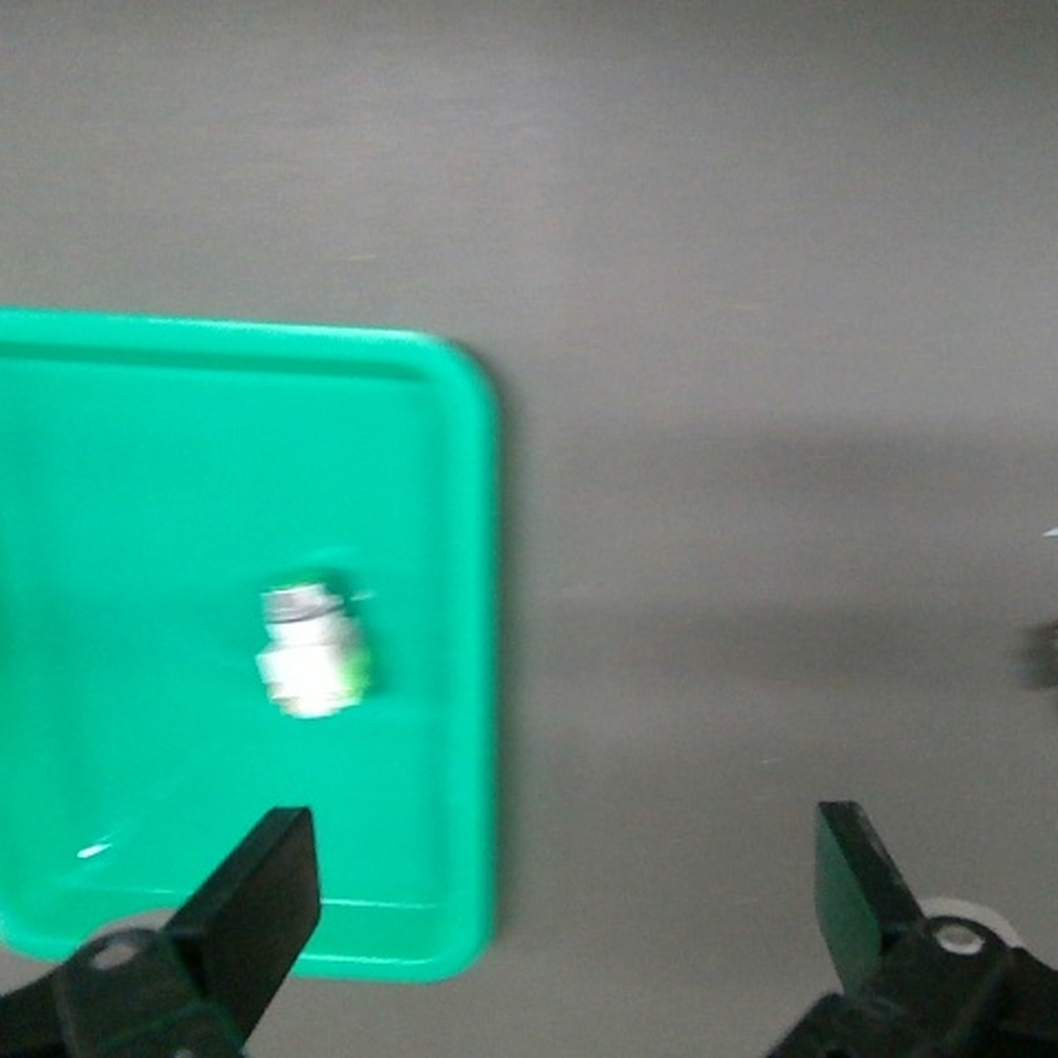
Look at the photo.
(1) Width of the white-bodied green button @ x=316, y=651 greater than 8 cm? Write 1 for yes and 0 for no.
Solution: 0
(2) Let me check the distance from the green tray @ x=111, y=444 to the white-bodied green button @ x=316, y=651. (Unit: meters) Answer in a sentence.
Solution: The straight-line distance between the green tray @ x=111, y=444 and the white-bodied green button @ x=316, y=651 is 0.136 m.
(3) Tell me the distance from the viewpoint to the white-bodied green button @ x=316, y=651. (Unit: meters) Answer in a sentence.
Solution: Seen from the camera, the white-bodied green button @ x=316, y=651 lies at a depth of 0.382 m.
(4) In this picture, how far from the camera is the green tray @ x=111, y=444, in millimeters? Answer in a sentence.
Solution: The estimated depth of the green tray @ x=111, y=444 from the camera is 389 mm.
